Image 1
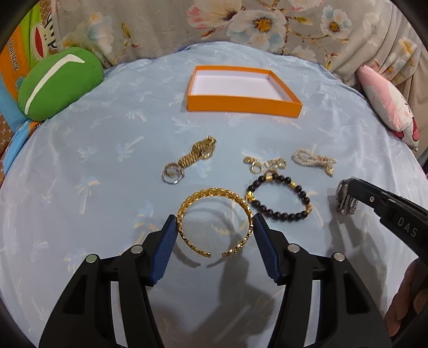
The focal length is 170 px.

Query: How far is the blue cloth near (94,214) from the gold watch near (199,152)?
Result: 14.4 centimetres
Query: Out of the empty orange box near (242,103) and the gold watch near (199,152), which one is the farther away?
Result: the empty orange box
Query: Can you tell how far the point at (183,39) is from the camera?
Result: 43.4 centimetres
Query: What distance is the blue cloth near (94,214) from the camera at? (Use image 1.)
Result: 14.2 centimetres
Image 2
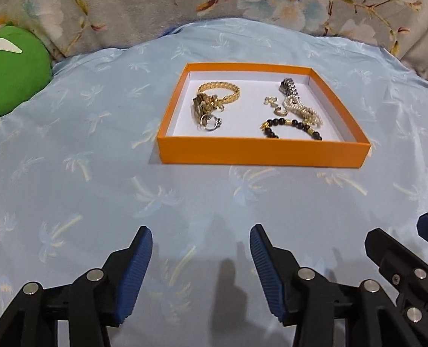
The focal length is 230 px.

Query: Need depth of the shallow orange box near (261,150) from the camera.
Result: 20.1 centimetres
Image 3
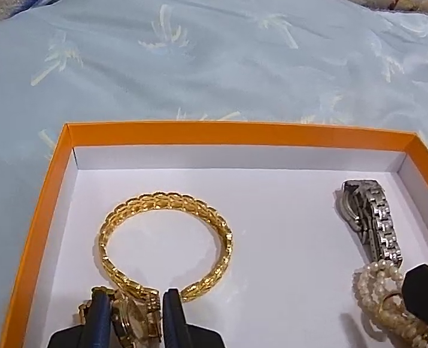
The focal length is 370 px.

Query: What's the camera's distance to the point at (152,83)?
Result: 24.0 centimetres
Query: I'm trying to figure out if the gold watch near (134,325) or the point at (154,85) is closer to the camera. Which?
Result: the gold watch near (134,325)
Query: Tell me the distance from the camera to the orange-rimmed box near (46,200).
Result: 14.2 centimetres
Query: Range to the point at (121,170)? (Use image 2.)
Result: 21.1 centimetres
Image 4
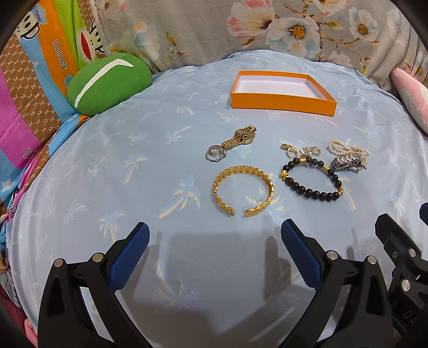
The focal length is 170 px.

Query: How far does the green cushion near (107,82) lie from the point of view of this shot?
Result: 43.8 centimetres
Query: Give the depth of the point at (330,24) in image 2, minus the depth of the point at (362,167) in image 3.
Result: 22.2 centimetres
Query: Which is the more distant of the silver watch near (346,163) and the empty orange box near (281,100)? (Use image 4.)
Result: the empty orange box
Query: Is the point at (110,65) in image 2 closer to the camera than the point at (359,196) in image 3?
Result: no
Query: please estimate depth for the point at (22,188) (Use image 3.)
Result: 17.6 centimetres
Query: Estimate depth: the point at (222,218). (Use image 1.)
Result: 15.1 centimetres
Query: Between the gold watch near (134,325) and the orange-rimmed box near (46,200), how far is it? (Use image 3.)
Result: 6.4 centimetres
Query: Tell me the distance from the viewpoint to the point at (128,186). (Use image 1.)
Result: 16.8 centimetres
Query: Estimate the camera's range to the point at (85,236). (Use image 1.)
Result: 12.5 centimetres
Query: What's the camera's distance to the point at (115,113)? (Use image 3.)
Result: 22.6 centimetres
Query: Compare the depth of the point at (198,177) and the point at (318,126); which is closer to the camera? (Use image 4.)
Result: the point at (198,177)
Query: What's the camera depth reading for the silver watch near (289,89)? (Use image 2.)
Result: 30.7 centimetres
